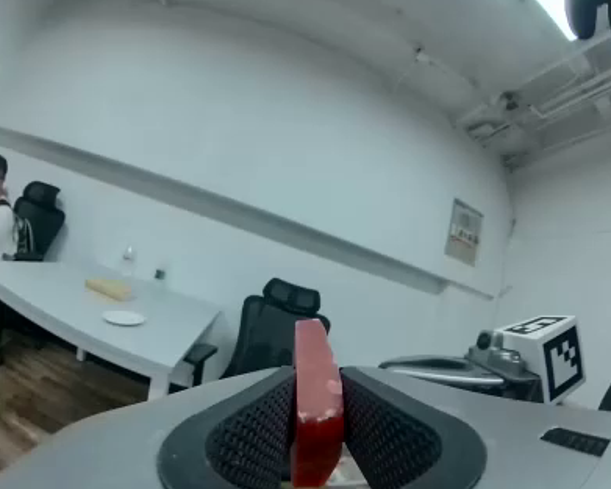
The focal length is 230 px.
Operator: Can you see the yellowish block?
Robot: yes
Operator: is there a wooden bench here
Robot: no
